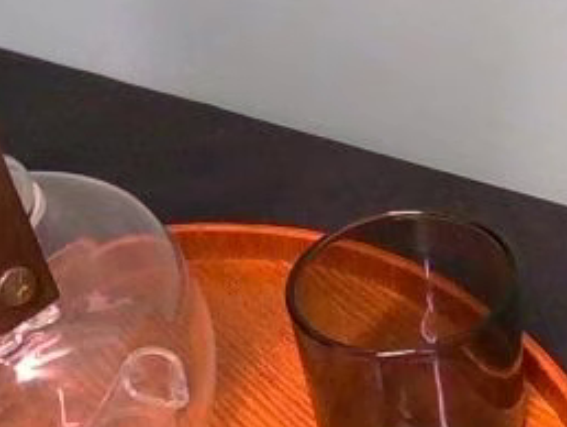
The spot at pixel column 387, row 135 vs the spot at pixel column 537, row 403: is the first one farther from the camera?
yes

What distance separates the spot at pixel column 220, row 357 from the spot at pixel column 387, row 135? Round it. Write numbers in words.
eighteen centimetres

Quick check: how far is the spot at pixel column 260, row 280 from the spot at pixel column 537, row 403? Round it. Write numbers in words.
thirteen centimetres

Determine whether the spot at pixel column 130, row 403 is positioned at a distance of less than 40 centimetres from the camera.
yes

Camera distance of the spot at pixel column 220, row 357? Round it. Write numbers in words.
thirty-three centimetres

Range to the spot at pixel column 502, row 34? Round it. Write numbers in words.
thirty-eight centimetres

